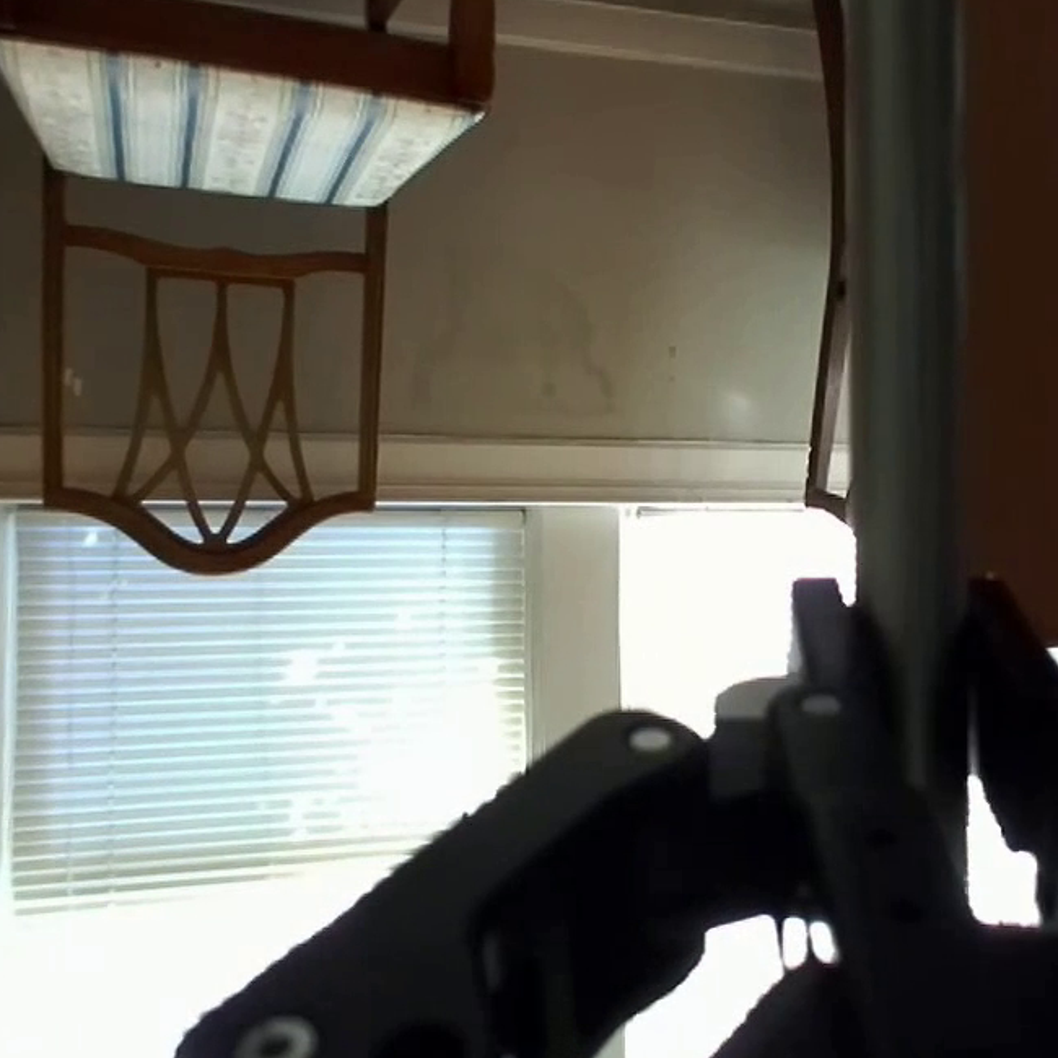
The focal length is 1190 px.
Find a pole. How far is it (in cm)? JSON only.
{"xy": [909, 210], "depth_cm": 14.5}
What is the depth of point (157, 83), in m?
1.137
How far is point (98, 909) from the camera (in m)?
1.591
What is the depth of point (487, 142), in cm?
170.9
